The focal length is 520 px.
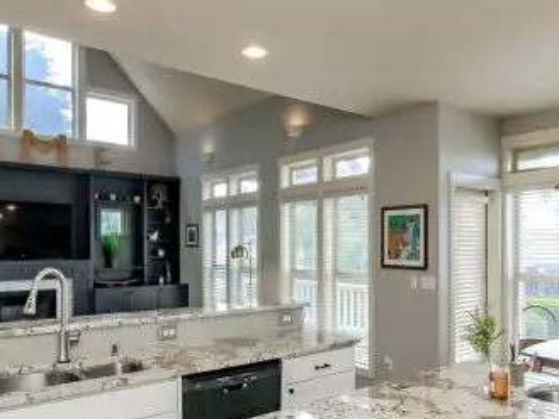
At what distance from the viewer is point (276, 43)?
3567 mm

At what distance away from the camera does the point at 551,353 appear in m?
3.32

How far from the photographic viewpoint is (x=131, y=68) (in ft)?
27.5

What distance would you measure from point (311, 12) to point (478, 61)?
54.4 inches

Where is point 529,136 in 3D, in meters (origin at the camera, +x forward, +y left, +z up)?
(4.88, -2.44, 0.71)

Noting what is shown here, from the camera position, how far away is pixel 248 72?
412cm

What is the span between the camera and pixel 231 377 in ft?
8.75

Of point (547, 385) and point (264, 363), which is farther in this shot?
point (264, 363)

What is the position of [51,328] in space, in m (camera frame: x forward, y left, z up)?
(2.82, 1.15, -0.62)

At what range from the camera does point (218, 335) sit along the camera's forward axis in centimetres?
345

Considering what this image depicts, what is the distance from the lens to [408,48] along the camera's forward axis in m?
3.55

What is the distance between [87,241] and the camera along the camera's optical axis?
8222mm

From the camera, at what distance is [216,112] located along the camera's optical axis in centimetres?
769

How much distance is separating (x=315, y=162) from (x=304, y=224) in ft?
2.44

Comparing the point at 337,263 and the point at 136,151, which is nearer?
the point at 337,263

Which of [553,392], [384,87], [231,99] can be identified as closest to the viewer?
[553,392]

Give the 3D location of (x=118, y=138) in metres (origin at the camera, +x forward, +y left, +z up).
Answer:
(8.75, 2.46, 1.07)

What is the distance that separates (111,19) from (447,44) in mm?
2067

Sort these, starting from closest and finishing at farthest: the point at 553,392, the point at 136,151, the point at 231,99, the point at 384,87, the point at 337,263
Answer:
the point at 553,392
the point at 384,87
the point at 337,263
the point at 231,99
the point at 136,151

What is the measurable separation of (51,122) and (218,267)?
3.20 meters

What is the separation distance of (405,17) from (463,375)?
206cm

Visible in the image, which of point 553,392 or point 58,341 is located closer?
point 553,392

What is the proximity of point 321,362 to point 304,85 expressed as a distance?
2.36 metres
